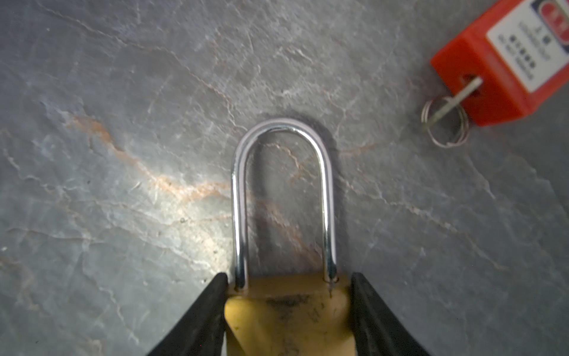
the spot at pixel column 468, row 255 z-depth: 97 mm
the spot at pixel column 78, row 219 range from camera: 105 mm
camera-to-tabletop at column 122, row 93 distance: 103 mm
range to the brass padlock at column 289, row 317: 83 mm
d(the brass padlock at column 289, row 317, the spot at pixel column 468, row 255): 90 mm
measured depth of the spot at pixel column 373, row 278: 99 mm
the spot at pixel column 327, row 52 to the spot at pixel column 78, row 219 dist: 152 mm
